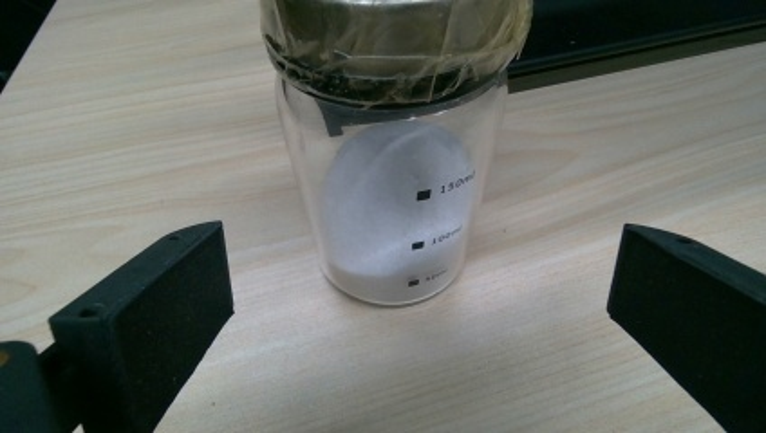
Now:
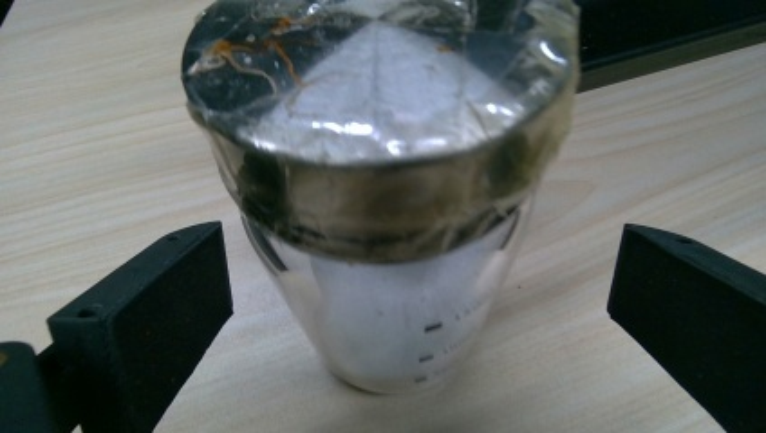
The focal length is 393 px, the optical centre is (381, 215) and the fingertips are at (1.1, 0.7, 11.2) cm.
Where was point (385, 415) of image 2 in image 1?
[384, 331]
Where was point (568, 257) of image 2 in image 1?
[549, 208]
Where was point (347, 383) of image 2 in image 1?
[347, 294]
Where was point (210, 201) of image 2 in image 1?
[234, 155]
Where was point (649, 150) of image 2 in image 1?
[626, 129]
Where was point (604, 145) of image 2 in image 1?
[586, 123]
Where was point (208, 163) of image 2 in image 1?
[234, 125]
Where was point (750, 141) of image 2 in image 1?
[717, 125]
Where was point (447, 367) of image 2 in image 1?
[437, 274]
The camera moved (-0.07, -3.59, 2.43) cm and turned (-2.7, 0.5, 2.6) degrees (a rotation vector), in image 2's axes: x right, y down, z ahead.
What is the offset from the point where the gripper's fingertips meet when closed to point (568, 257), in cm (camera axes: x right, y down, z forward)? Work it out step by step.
Same point in image 1: (549, 208)
Lens distortion: small
Without the rotation = (549, 208) rotated by (2.7, -0.5, -2.6) degrees = (544, 182)
Disparity in y = 182 − 257 = -75 px
Pixels from centre = 182 − 215 = -33 px
Depth = (focal length × move down − pixels from centre × move ahead) / disparity = (393 × (-3.59) − (-33) × 2.43) / (-75) = (-1410.87 − (-80.19)) / (-75) = -1330.68 / (-75) = 17.7 cm
Right of the camera = (x − centre x) × depth / focal length = (568 − 381) × 17.7 / 393 = 8.4 cm
Down from the camera = (y − centre y) × depth / focal length = (257 − 215) × 17.7 / 393 = 1.9 cm
From the fingertips = (right, down, depth) − fingertips = (8.4, 1.9, 17.7) − (1.1, 0.7, 11.2) = (7.3, 1.2, 6.5) cm
If I closed now, would that point be between the fingertips? no
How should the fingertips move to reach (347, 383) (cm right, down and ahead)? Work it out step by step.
Same point in image 1: (347, 294)
Lens distortion: small
Without the rotation = (347, 294) rotated by (2.7, -0.5, -2.6) degrees = (347, 276)
Disparity in y = 276 − 383 = -107 px
Pixels from centre = 276 − 215 = 61 px
Depth = (focal length × move down − pixels from centre × move ahead) / disparity = (393 × (-3.59) − 61 × 2.43) / (-107) = (-1410.87 − 148.23) / (-107) = -1559.1 / (-107) = 14.6 cm
Right of the camera = (x − centre x) × depth / focal length = (347 − 381) × 14.6 / 393 = -1.3 cm
Down from the camera = (y − centre y) × depth / focal length = (383 − 215) × 14.6 / 393 = 6.2 cm
From the fingertips = (right, down, depth) − fingertips = (-1.3, 6.2, 14.6) − (1.1, 0.7, 11.2) = (-2.4, 5.5, 3.4) cm
If I closed now, would that point be between the fingertips? no
